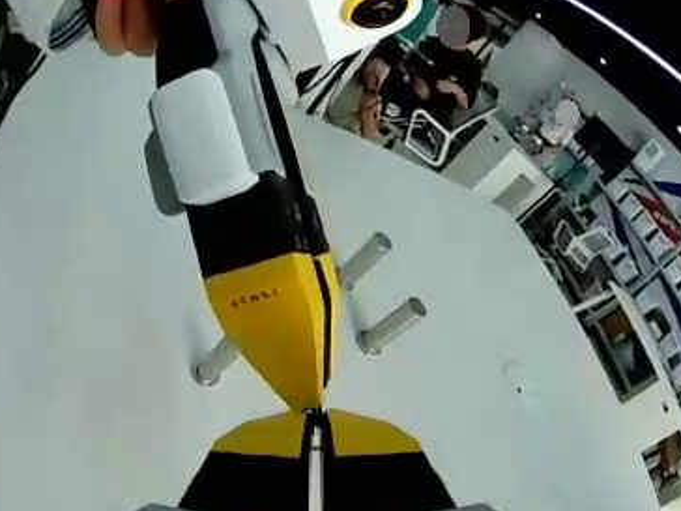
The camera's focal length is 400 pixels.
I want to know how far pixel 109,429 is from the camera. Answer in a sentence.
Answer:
The depth is 6.7 inches.
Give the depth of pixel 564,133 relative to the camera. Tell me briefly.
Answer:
Depth: 154.2 inches.
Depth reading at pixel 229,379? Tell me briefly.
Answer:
Estimated at 9.4 inches.
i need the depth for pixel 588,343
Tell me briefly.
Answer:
Around 34.0 inches.
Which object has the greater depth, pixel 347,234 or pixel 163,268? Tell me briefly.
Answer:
Farther: pixel 347,234
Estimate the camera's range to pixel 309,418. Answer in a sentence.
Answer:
The depth is 4.2 inches.
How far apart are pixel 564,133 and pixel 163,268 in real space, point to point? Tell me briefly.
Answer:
About 188.1 inches.
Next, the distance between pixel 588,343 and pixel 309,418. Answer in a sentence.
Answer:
It's about 40.1 inches.
